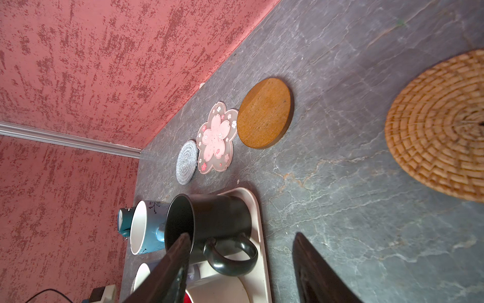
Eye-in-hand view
Query: Tell me whether the black cup at pixel x=217, y=222 is left or right of the end effector.
[A] left
[B] right
Result: [A] left
Query: How far is the wicker coaster at pixel x=440, y=125 in front of your fingers, counting only the gripper's forward direction?
[A] 4 in
[B] 3 in
[C] 5 in
[D] 7 in
Result: [B] 3 in
Query: Determine if the wicker coaster at pixel x=440, y=125 is positioned left of the end effector.
[A] No
[B] Yes
Result: [A] No
Query: Based on the wrist camera image, which vertical direction must the end effector shift to point directly at the wicker coaster at pixel x=440, y=125?
[A] down
[B] up
Result: [B] up
